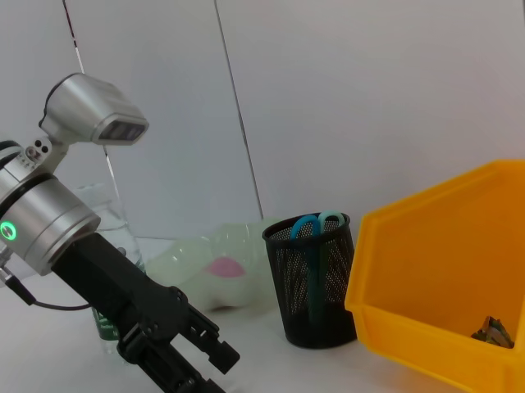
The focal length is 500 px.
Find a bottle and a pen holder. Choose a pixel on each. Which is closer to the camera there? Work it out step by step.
Bottle: pixel (113, 228), depth ≈ 48.4 cm
Pen holder: pixel (310, 265), depth ≈ 42.9 cm
Depths: 42.9 < 48.4
Closer: pen holder
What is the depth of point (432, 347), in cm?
31.9
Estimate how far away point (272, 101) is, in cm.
69.3
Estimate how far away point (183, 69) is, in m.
0.797
